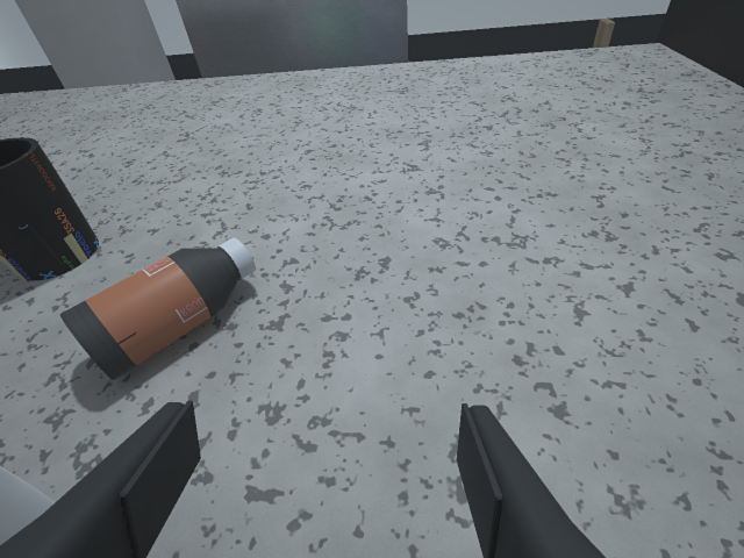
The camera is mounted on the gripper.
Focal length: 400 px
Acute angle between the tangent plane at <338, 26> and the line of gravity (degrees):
0
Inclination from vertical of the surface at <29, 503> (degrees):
1
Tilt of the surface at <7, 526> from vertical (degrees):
1
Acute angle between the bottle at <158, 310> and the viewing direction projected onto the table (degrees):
48
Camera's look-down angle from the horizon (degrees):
43
